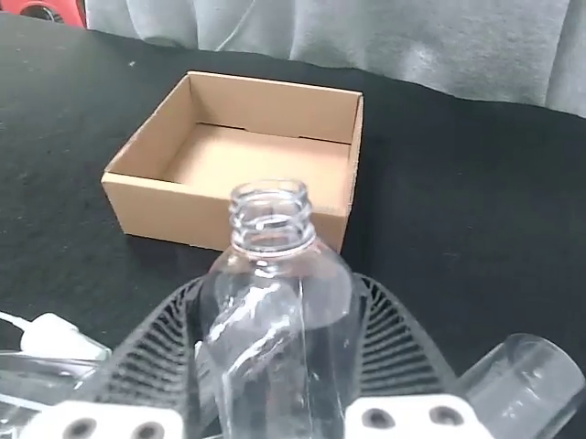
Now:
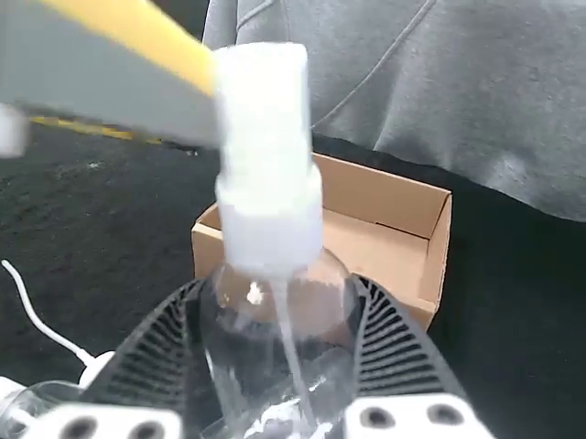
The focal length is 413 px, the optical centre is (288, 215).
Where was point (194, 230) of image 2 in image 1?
[104, 180]
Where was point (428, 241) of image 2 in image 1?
[349, 146]
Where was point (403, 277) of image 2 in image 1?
[324, 187]
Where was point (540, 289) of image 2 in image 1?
[450, 173]
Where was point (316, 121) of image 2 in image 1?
[226, 37]
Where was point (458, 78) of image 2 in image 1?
out of view
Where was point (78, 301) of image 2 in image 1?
[6, 272]
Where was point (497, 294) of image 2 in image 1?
[411, 185]
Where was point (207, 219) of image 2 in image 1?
[116, 167]
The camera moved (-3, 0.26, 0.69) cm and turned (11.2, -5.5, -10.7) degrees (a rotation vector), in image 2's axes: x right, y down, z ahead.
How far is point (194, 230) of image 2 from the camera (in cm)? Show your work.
In image 1: (104, 180)
Lens distortion: small
With the camera's turn undone = (104, 180) rotated by (-11.2, 5.5, 10.7) degrees = (152, 232)
Parallax in x = 152 - 194 = -42 px
Pixels from centre = 152 - 288 = -136 px
Depth = (focal length × move right - pixels from centre × move ahead) / parallax = (413 × (-3) - (-136) × 0.69) / (-42) = (-1239 - (-93.84)) / (-42) = -1145.16 / (-42) = 27.3 cm
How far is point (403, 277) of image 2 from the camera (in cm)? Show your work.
In image 1: (324, 187)
Lens distortion: small
With the camera's turn undone = (324, 187) rotated by (-11.2, 5.5, 10.7) degrees = (362, 279)
Parallax in x = 362 - 403 = -41 px
Pixels from centre = 362 - 288 = 74 px
Depth = (focal length × move right - pixels from centre × move ahead) / parallax = (413 × (-3) - 74 × 0.69) / (-41) = (-1239 - 51.06) / (-41) = -1290.06 / (-41) = 31.5 cm
